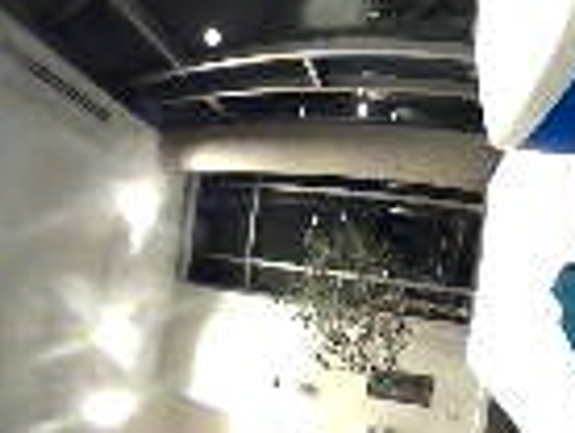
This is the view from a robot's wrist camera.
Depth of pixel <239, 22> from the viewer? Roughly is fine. The camera is 9 ft from pixel <239, 22>.
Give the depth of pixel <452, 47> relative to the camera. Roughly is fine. Estimated at 7 ft.
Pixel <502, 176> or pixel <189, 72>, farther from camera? I think pixel <189, 72>.
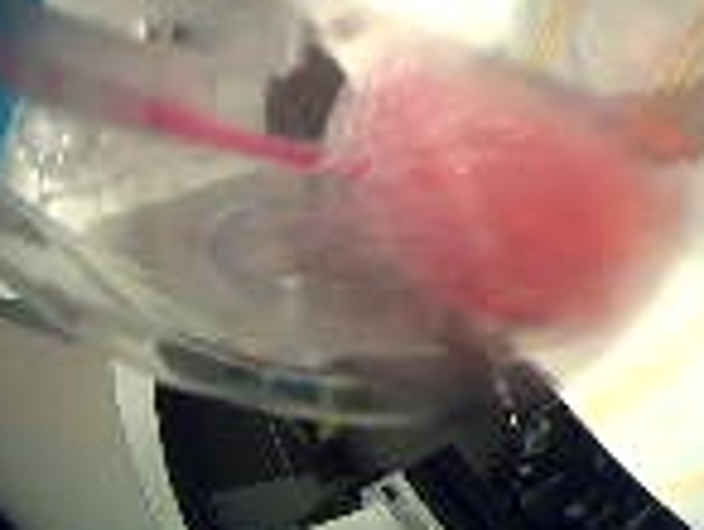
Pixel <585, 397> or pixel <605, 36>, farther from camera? I think pixel <585, 397>.
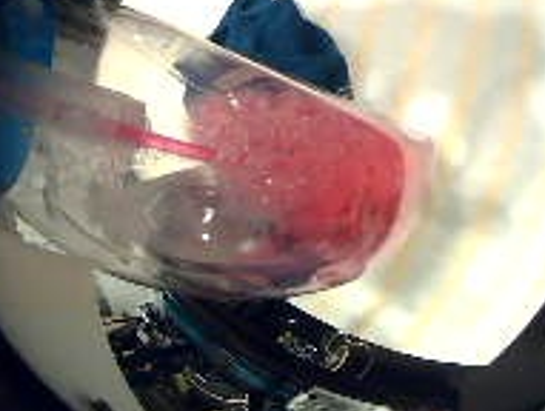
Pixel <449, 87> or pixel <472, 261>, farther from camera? I think pixel <472, 261>.
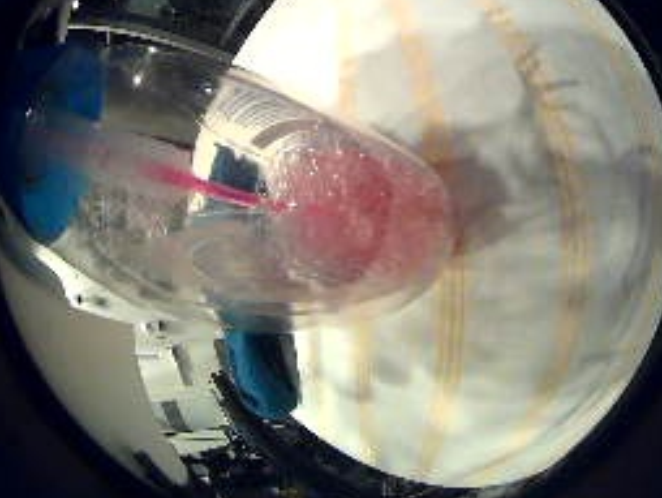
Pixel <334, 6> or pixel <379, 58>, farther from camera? I think pixel <334, 6>.
